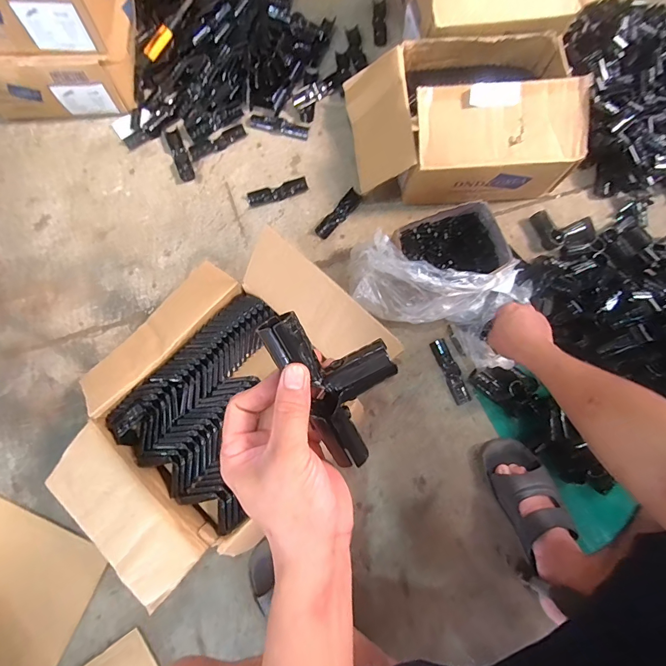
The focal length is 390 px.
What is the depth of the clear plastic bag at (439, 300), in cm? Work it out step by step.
Endpoints: (349, 262), (529, 301)
Physical size ~ 33.2 cm
Size in pixels = sqrt((529 - 349)**2 + (301 - 262)**2) = 184 px
Distance from the camera = focal length * physical size / size in pixels = 390 * 33.2 / 184 = 70.4 cm
